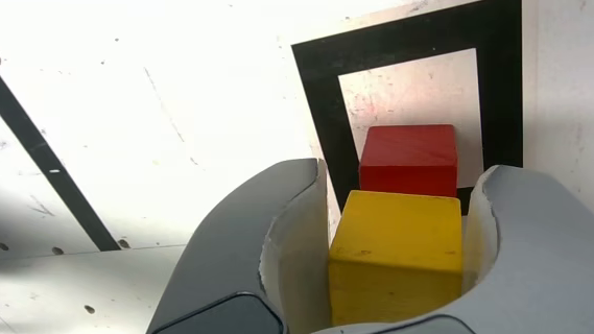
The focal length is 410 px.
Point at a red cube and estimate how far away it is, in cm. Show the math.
Pixel: (410, 159)
Edge pixels: (361, 160), (457, 160)
Span in pixels = 457 - 361 = 96 px
True span ≈ 4.0 cm
Distance = focal length · true span / span in pixels = 410 · 4.0 / 96 = 17.1 cm
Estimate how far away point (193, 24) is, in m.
0.189
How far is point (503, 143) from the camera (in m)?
0.194
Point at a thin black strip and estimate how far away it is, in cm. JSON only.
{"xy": [46, 159], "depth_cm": 25.7}
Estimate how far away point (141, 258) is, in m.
0.295
